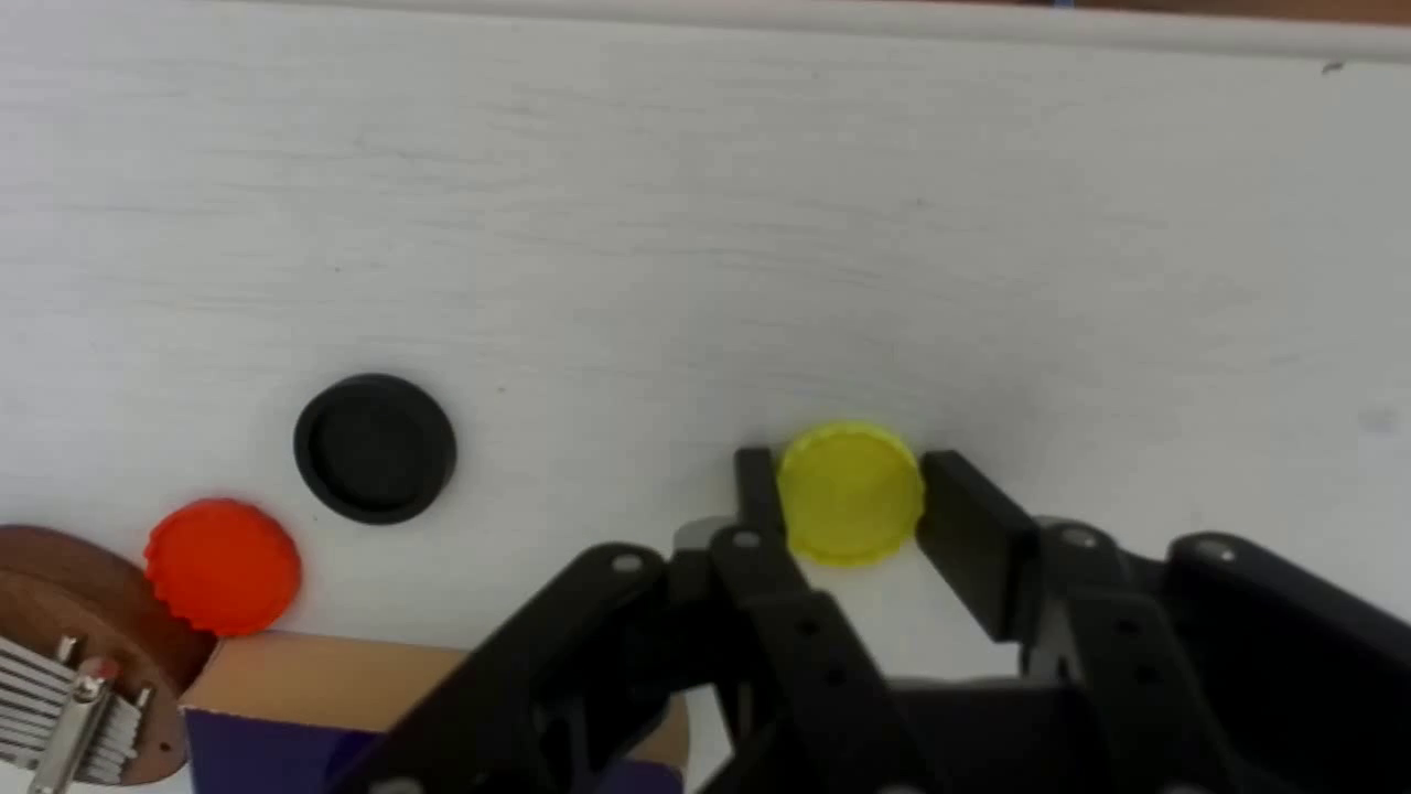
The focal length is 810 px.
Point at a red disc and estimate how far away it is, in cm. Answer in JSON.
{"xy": [223, 565], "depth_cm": 18.0}
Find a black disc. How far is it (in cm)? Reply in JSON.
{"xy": [374, 448], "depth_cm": 17.0}
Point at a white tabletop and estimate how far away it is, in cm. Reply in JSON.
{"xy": [663, 221], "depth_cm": 15.7}
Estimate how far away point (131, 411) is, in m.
0.174
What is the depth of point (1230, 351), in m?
0.160
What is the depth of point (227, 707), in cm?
16.6
